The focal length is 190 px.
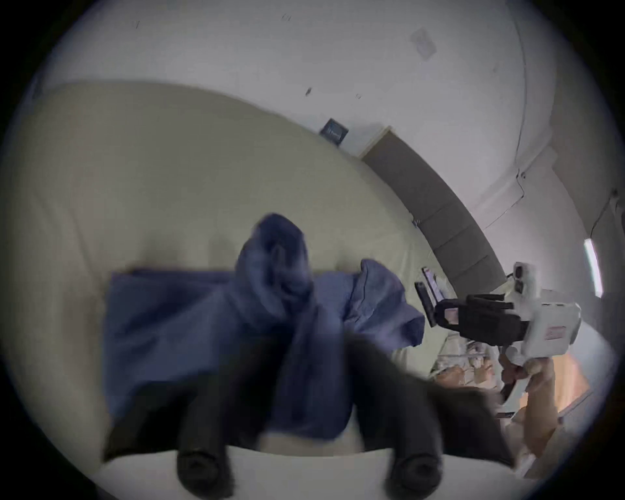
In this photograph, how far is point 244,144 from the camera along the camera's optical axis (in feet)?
1.14

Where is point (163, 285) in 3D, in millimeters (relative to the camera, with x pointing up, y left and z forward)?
(-30, 130, 124)

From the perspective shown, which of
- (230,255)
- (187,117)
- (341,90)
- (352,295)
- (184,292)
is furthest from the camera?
(341,90)

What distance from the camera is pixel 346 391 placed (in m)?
0.06

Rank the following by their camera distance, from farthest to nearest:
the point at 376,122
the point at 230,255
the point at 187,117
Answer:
the point at 376,122 → the point at 187,117 → the point at 230,255

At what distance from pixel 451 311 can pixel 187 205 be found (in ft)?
1.09

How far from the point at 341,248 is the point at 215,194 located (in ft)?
0.76

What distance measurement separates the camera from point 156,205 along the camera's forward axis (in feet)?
0.51

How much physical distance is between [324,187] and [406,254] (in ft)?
1.13

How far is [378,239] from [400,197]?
24.43 inches

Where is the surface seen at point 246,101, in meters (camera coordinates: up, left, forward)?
(0.722, 0.318, 0.659)

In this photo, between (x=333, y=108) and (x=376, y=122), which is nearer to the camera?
(x=333, y=108)

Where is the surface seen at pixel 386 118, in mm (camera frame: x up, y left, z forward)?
(911, -508, 996)

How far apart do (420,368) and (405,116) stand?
4.895 feet

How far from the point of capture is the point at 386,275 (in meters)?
0.26

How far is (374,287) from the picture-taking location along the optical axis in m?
0.23

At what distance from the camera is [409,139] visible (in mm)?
1212

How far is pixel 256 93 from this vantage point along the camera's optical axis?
2.115 feet

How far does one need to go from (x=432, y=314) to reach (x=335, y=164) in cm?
61.9

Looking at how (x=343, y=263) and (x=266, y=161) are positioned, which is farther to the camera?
(x=266, y=161)

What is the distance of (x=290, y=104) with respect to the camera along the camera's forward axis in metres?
0.76

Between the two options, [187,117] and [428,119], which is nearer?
[187,117]

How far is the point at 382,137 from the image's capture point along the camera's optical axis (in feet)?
3.39
